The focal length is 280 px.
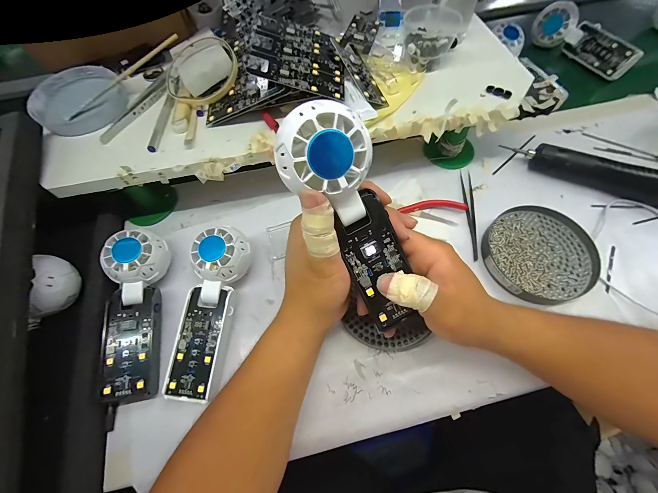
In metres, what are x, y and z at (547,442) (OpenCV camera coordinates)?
(0.317, 0.284, 0.400)

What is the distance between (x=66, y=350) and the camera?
0.308 m

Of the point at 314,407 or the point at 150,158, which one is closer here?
the point at 314,407

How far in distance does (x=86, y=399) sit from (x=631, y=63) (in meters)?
0.848

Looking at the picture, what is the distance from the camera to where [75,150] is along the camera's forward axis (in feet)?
1.024

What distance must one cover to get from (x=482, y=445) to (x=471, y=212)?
37.3 cm

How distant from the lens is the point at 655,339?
0.230 meters

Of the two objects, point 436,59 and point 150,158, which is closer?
point 150,158

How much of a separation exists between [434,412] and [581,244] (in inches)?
10.05

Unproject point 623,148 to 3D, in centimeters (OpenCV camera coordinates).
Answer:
(41.7, -13.9, 39.2)

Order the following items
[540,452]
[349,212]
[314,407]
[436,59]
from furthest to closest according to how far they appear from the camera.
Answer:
[540,452] → [436,59] → [314,407] → [349,212]

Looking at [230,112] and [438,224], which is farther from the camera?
[438,224]

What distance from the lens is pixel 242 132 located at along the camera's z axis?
31.3 cm

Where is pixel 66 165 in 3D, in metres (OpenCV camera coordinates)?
(-0.290, -0.090, 0.306)

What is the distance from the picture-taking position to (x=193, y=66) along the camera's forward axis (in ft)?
1.066

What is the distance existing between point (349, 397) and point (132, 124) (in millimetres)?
392

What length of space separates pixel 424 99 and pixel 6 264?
438mm

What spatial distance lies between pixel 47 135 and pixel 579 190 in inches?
25.88

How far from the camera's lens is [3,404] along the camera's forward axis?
0.195 m

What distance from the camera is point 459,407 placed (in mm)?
270

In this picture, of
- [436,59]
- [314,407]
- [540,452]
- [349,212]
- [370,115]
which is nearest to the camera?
[349,212]

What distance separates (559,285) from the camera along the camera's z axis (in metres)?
0.300

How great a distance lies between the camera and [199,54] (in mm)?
326
